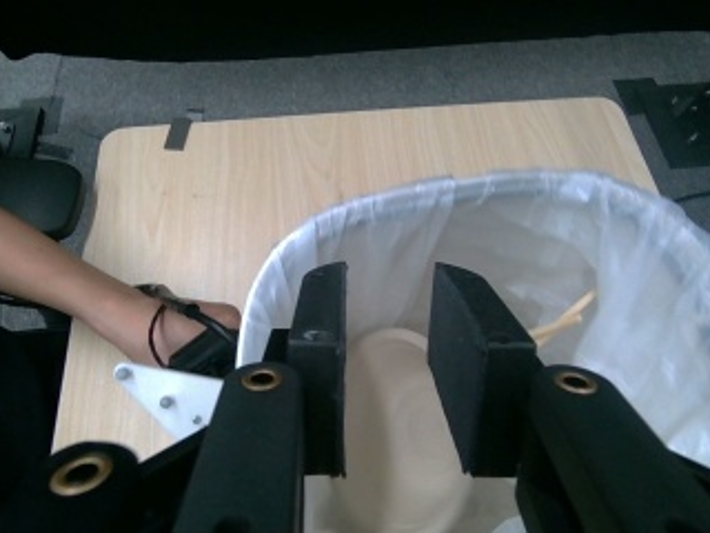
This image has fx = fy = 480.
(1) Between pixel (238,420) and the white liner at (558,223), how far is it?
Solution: 20.9 cm
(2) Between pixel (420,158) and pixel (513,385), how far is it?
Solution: 47.6 cm
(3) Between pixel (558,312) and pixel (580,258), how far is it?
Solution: 5.8 cm
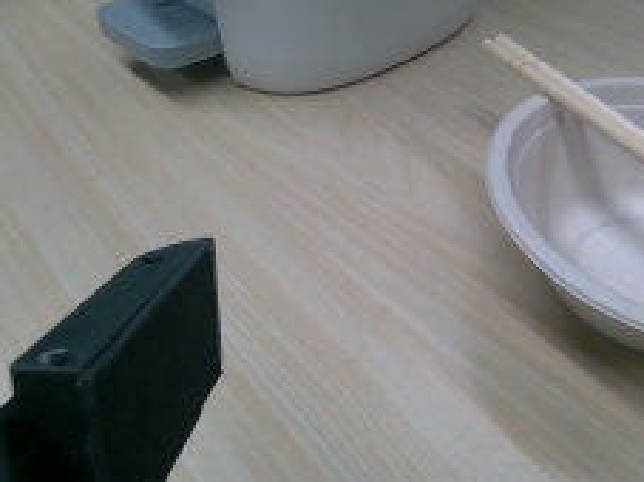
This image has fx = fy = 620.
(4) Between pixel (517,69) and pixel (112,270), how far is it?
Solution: 16.8 cm
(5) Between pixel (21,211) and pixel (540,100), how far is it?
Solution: 20.7 cm
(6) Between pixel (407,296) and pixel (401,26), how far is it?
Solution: 16.2 cm
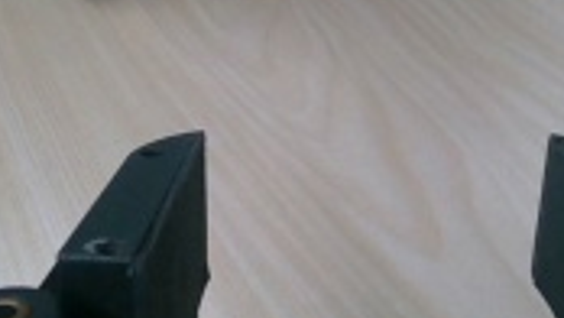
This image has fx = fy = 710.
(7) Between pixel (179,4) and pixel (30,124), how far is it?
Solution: 7.6 cm
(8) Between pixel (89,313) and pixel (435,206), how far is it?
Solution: 15.8 cm
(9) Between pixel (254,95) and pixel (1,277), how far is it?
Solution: 10.4 cm
